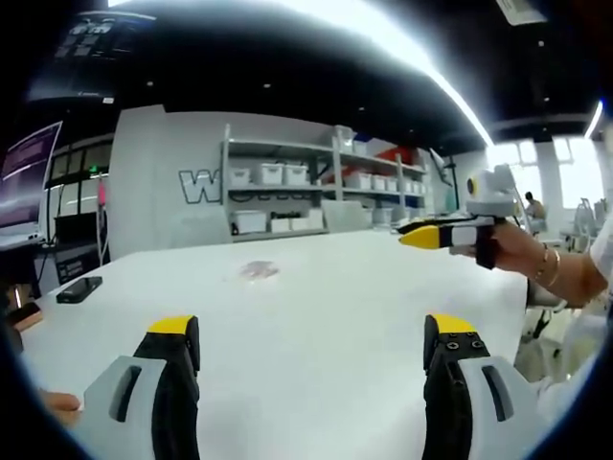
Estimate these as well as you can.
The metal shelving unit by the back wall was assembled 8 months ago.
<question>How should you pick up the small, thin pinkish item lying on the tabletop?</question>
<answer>Pinch it gently from above.</answer>
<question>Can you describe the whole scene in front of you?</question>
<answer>I'm looking across a large white surface in a workshop or office-like room with a dark ceiling and bright strip lights. Shelves holding white bins stand against the far wall, and a small pinkish item lies on the surface. On the right, a person's hand is holding a gripper with yellow tips.</answer>
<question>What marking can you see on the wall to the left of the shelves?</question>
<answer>There is a large letter W outlined in dark lines on the wall.</answer>
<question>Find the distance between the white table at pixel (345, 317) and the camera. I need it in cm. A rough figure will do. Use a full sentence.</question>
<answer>From where the picture was taken, the white table at pixel (345, 317) is about 23 cm away.</answer>
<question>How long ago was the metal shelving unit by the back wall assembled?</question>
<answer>8 months ago</answer>
